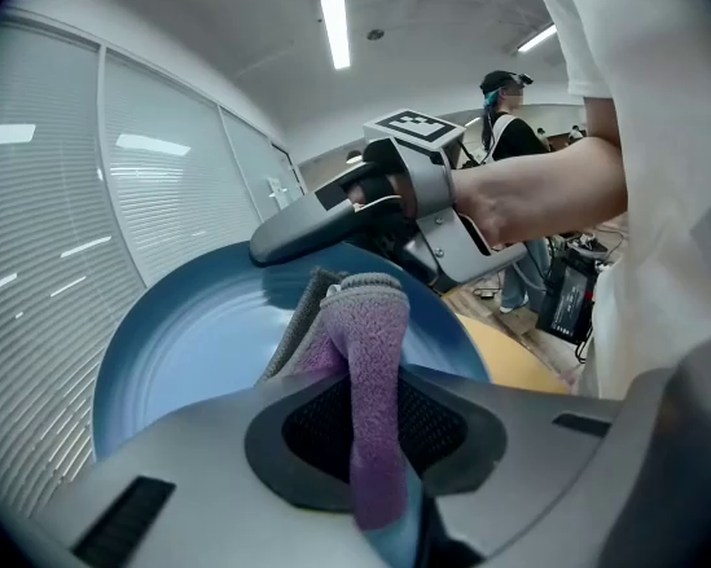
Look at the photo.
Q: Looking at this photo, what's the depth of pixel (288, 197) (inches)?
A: Roughly 90.2 inches.
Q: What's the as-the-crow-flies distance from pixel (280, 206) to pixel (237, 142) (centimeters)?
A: That's roughly 76.4 centimeters.
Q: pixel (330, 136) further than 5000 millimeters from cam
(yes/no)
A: no
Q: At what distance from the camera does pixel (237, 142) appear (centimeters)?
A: The depth is 134.5 centimeters.
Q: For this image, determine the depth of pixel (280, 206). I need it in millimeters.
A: Around 1949 millimeters.
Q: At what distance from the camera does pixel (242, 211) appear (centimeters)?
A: Roughly 127.3 centimeters.
